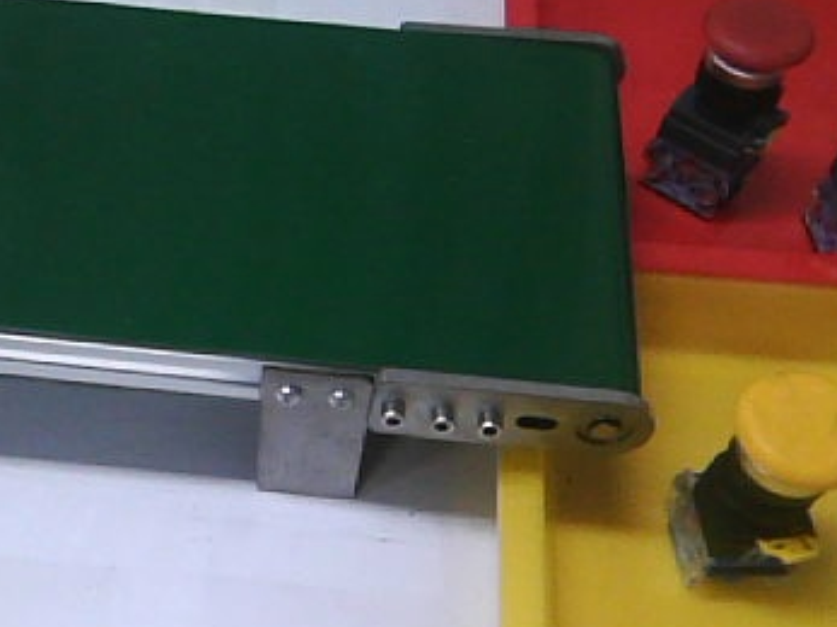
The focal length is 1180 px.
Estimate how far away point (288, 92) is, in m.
0.406
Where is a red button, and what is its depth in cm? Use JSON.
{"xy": [763, 34], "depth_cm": 41.1}
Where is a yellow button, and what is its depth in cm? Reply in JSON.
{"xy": [806, 432], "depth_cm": 32.4}
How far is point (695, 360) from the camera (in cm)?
43.2
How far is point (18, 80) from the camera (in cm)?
40.6
